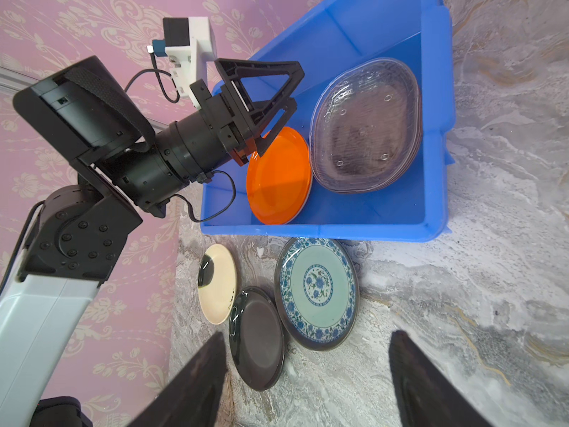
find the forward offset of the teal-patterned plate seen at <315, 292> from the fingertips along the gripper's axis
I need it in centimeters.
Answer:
about 19.9 cm
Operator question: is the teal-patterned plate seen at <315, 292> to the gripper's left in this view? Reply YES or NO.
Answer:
NO
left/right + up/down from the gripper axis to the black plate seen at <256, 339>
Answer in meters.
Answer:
0.085 m to the left, then 0.284 m down
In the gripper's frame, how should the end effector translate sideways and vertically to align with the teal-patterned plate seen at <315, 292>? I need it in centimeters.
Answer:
1.4 cm to the right, then 16.8 cm down
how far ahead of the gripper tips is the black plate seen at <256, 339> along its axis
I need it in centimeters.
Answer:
about 21.2 cm
